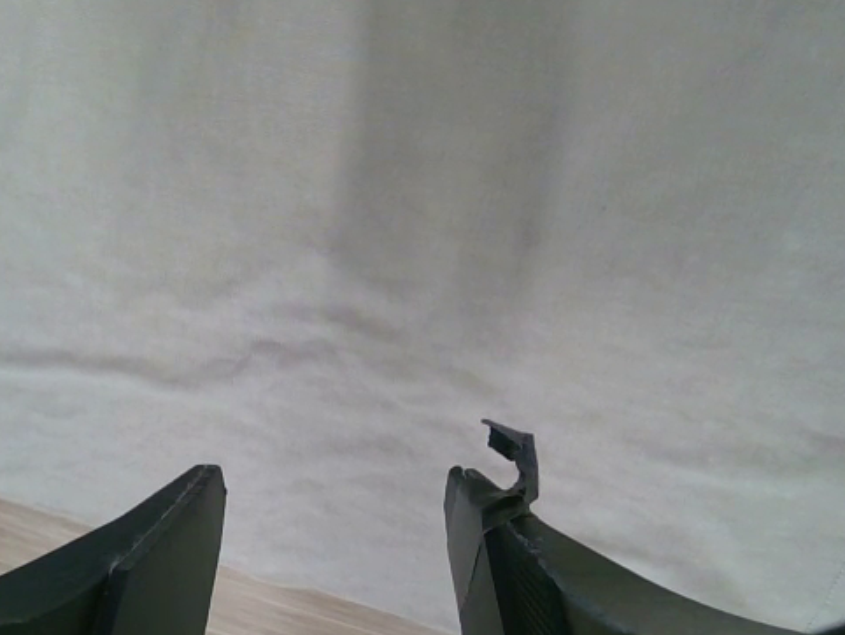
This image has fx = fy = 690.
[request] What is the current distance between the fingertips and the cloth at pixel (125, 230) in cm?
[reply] 12.0
